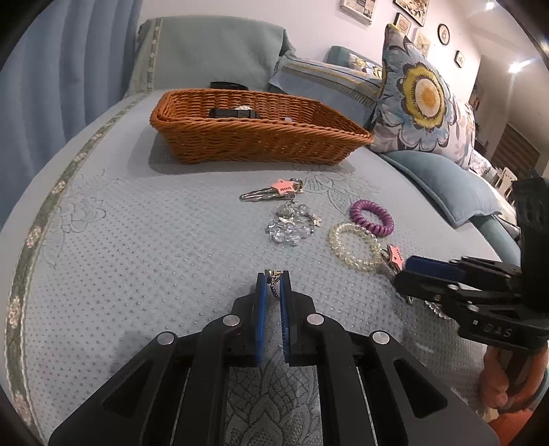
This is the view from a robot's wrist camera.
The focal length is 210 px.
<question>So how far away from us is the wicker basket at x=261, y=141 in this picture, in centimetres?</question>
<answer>22.2 cm</answer>
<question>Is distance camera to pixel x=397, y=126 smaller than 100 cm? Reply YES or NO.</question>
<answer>YES</answer>
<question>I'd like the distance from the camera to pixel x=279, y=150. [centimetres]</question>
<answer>24.6 cm</answer>
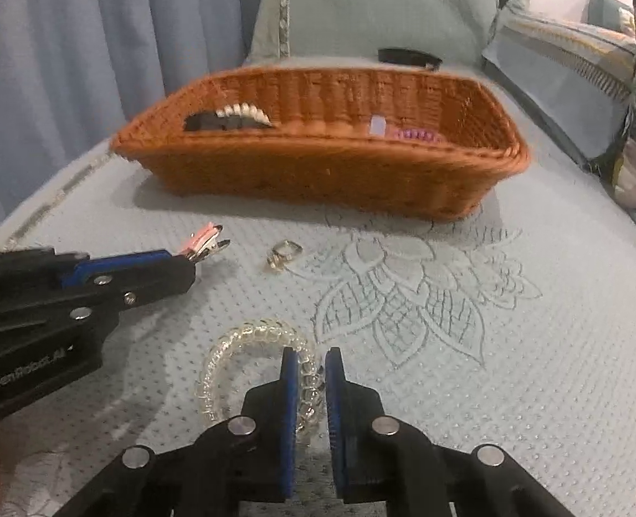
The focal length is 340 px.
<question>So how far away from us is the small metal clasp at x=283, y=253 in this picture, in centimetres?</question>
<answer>19.6 cm</answer>
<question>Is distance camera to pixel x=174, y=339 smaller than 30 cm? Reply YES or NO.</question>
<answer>YES</answer>
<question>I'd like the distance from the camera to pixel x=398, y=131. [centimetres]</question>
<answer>31.1 cm</answer>
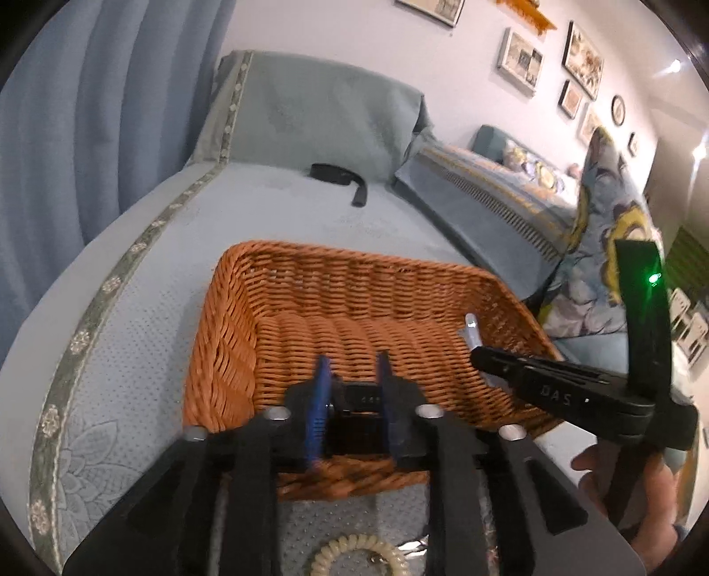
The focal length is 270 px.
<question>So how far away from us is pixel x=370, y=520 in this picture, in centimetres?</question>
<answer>12.5 cm</answer>
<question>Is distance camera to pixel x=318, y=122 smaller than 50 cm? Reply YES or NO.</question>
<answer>NO</answer>
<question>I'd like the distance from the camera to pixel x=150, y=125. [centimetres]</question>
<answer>42.1 cm</answer>
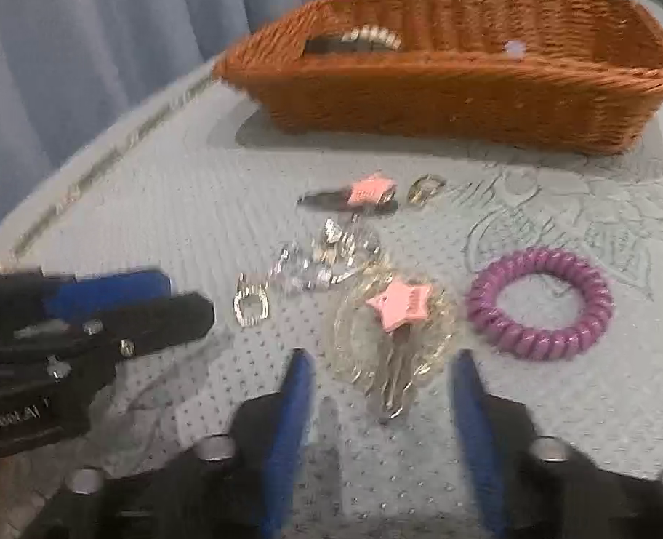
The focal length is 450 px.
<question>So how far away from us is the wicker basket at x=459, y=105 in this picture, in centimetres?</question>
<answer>22.3 cm</answer>
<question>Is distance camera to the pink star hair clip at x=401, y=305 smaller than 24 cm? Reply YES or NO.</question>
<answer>YES</answer>
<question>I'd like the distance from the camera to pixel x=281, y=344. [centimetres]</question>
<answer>17.5 cm</answer>
